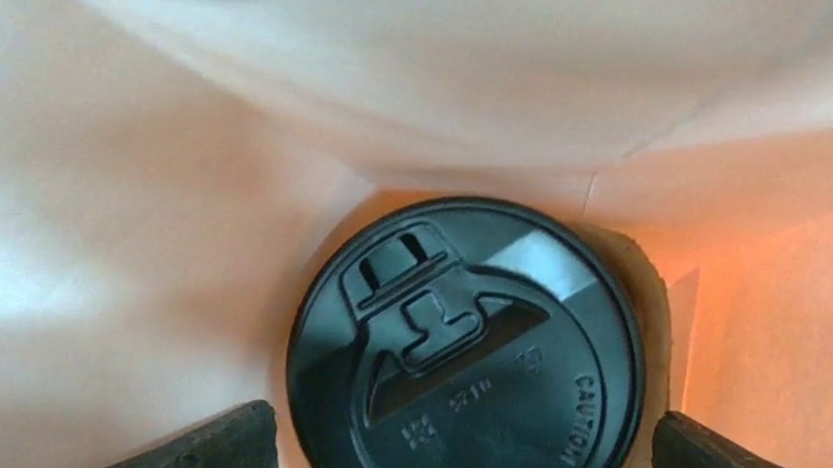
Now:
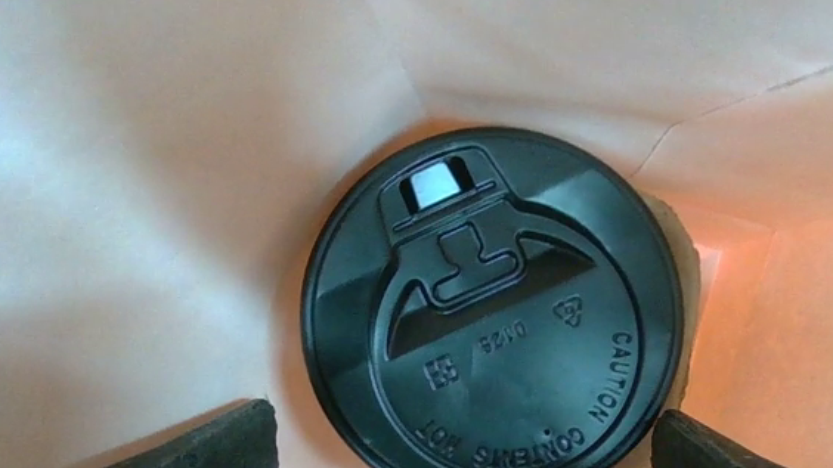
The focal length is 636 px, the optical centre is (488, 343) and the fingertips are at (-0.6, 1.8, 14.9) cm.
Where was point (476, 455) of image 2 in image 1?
out of view
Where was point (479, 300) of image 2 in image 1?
[446, 361]
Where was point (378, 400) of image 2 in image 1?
[363, 464]
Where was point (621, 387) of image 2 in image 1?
[589, 427]
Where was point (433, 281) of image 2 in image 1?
[402, 348]
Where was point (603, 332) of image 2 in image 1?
[566, 378]
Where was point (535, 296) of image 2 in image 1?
[497, 351]
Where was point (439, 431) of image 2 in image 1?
out of view
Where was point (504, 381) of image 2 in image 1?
[478, 434]
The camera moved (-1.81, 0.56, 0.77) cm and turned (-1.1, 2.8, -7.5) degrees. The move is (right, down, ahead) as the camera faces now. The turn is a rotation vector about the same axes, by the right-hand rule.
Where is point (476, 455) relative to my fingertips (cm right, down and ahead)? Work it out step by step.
In image 1: out of view, so can't triangulate
Depth by eye: about 14.5 cm
Right of the camera = (x - centre x) * depth / focal length = (476 - 488) * 14.5 / 636 = -0.3 cm
Down from the camera = (y - centre y) * depth / focal length = (455 - 343) * 14.5 / 636 = 2.6 cm
From the fingertips = (right, down, depth) - fingertips = (-0.3, 2.6, 14.5) - (-0.6, 1.8, 14.9) = (0.3, 0.8, -0.4) cm
Would the fingertips close on that exact spot? yes
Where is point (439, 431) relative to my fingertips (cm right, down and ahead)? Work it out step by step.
In image 1: out of view, so can't triangulate
Depth by eye: about 14.6 cm
Right of the camera = (x - centre x) * depth / focal length = (439 - 488) * 14.6 / 636 = -1.1 cm
Down from the camera = (y - centre y) * depth / focal length = (431 - 343) * 14.6 / 636 = 2.0 cm
From the fingertips = (right, down, depth) - fingertips = (-1.1, 2.0, 14.6) - (-0.6, 1.8, 14.9) = (-0.5, 0.2, -0.3) cm
Would the fingertips close on that exact spot? yes
